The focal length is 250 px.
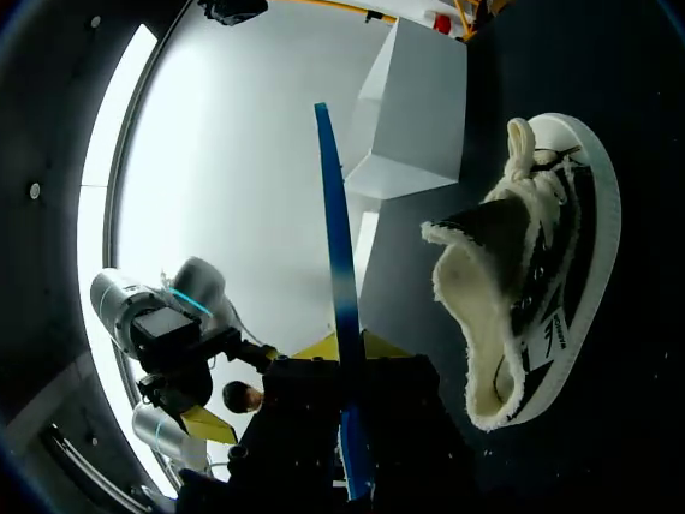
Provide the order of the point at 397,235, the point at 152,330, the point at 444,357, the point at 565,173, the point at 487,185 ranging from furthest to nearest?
1. the point at 397,235
2. the point at 444,357
3. the point at 487,185
4. the point at 152,330
5. the point at 565,173

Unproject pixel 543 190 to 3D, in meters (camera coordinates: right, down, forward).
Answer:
(0.118, -0.037, 0.110)

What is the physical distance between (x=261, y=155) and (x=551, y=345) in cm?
162.2

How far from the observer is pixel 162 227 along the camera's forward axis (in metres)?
1.38

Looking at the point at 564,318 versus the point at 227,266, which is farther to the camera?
the point at 227,266

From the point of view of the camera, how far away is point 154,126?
1.28 meters

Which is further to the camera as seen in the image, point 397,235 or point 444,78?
point 397,235

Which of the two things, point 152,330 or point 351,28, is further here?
point 351,28

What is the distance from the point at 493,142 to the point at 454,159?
0.08m

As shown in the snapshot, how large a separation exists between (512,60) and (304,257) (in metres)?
1.46

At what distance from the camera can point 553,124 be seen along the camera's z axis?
115 mm

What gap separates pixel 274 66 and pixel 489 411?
1.92 m

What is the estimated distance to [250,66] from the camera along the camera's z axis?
130.0cm

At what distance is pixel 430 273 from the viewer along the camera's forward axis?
0.39 meters

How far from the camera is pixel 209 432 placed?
0.13m

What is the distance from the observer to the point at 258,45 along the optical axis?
1.26 meters

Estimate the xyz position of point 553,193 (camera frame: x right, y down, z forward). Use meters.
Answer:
(0.125, -0.035, 0.108)

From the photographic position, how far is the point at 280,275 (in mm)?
1547

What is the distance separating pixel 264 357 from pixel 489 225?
0.22m

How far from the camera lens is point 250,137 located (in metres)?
1.41

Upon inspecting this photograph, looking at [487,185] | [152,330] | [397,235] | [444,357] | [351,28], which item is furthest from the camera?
[351,28]

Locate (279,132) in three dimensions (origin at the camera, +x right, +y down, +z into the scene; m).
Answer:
(-0.404, -0.775, 1.424)

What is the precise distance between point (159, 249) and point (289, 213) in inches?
37.10
